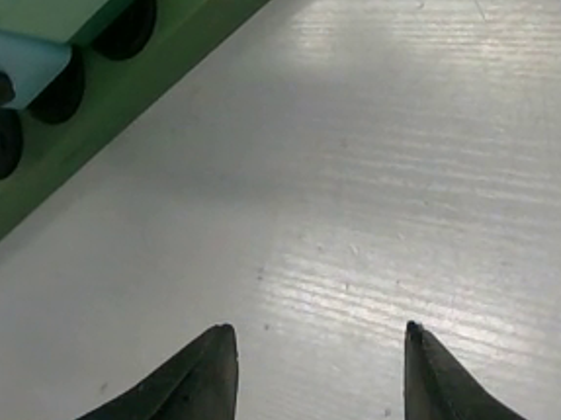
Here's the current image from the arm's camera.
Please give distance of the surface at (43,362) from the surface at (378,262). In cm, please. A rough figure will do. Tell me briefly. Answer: A string stretched from the surface at (43,362) to the surface at (378,262) would measure 19cm.
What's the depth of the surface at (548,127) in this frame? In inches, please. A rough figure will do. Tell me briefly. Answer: The range from the camera to the surface at (548,127) is 10in.
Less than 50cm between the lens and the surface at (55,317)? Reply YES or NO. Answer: YES
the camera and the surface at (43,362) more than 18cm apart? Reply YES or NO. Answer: YES
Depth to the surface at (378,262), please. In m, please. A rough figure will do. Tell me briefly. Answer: Measured from the camera, the surface at (378,262) is 0.28m away.
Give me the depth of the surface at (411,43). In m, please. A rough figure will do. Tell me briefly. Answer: Looking through the camera, the surface at (411,43) is about 0.27m away.
